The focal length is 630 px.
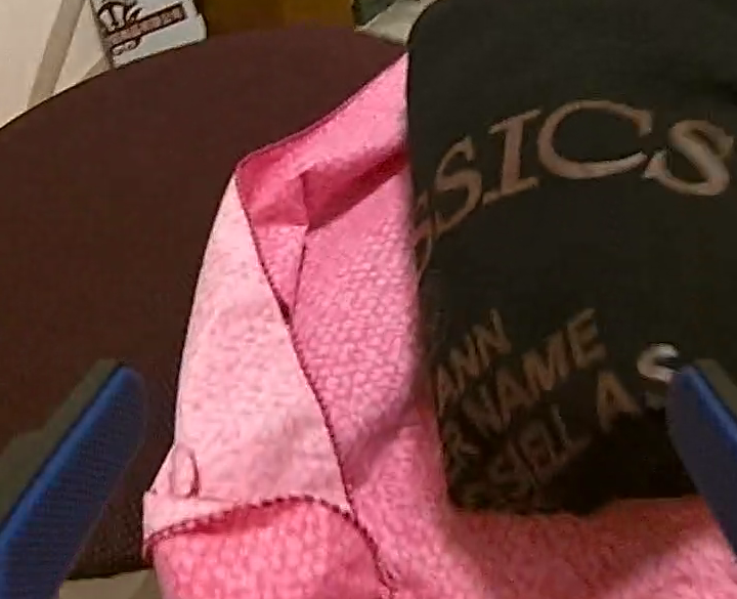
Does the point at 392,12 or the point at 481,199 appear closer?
the point at 481,199

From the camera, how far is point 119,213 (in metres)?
0.406

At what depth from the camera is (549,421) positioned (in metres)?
0.174

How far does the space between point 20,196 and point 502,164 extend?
414 millimetres

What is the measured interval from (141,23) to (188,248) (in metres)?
1.466

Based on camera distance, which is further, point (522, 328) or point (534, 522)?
point (534, 522)

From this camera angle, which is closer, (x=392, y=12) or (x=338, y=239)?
(x=338, y=239)

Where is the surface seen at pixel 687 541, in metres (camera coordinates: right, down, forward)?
(0.128, 0.106, 0.224)

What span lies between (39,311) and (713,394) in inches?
14.52

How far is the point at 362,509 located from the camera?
264 millimetres

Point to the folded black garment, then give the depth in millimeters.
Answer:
[666,197], 157 millimeters

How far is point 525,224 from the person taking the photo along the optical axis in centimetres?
17.3

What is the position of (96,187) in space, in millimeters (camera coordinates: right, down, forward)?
(-204, -76, 433)

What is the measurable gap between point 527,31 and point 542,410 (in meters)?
0.150

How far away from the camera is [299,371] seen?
0.881ft

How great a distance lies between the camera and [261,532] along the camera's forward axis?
0.223 m

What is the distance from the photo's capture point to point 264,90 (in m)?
0.482

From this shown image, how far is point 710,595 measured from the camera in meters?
0.208
